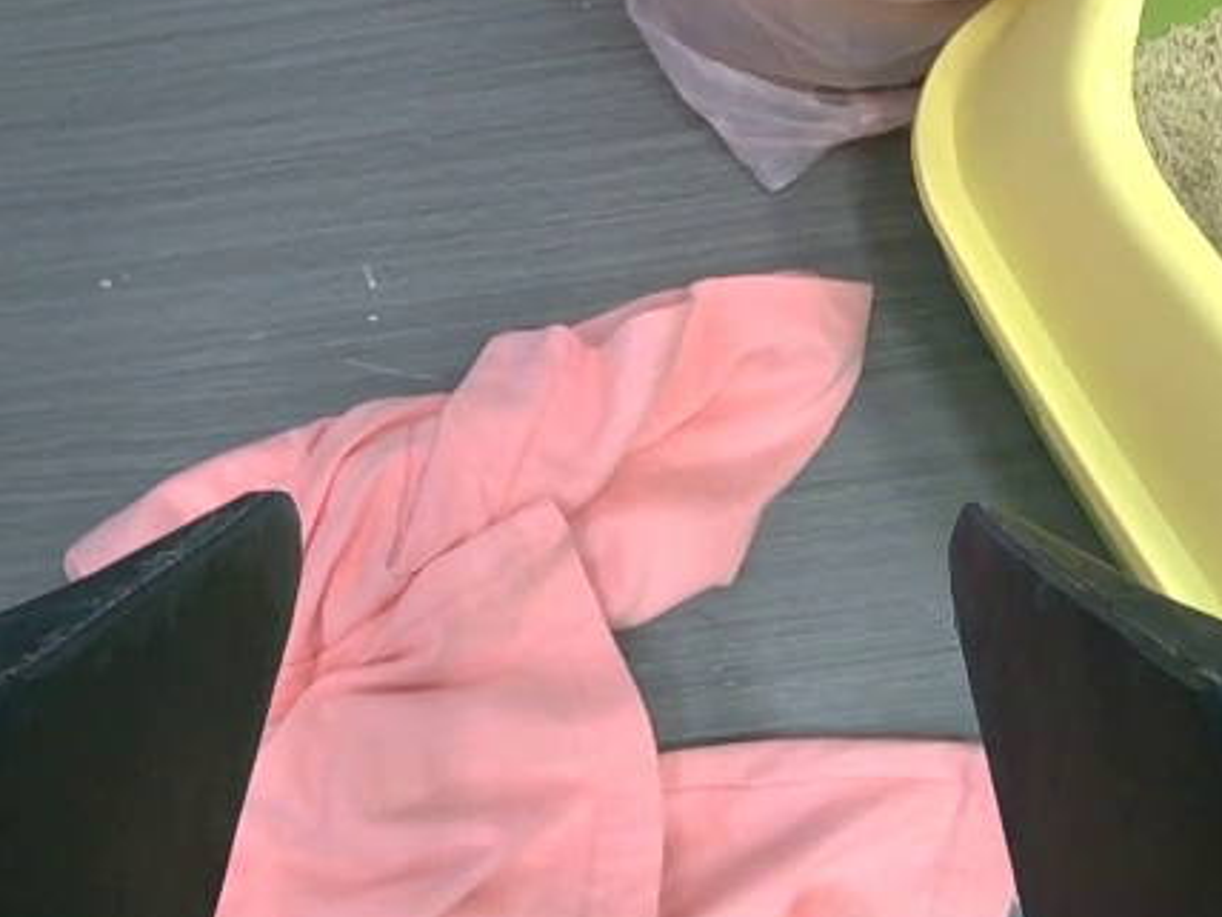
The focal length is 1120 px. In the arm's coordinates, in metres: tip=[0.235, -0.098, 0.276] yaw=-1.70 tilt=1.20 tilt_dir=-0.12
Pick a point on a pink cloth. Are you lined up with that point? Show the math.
Pink cloth: at (475, 881)
Where the gripper would land if lowered straight down: (646, 672)
Error right in the picture ≈ -0.052 m
Error up in the picture ≈ -0.065 m
Picture right, in the arm's axes = (cos(yaw), sin(yaw)) = (cos(-1.70), sin(-1.70)) = (-0.129, -0.992)
Picture up, in the arm's axes = (-sin(yaw), cos(yaw)) = (0.992, -0.129)
Move = error right * picture right + error up * picture up = -0.052 * (-0.129, -0.992) + (-0.065) * (0.992, -0.129) = (-0.058, 0.060) m
Target = tip + move = (0.235, -0.098) + (-0.058, 0.060) = (0.177, -0.038) m
Length of the move = sqrt((-0.058)^2 + 0.060^2) = 0.083 m
Lined up (within 0.02 m)? 0.083 >= 0.02, so no
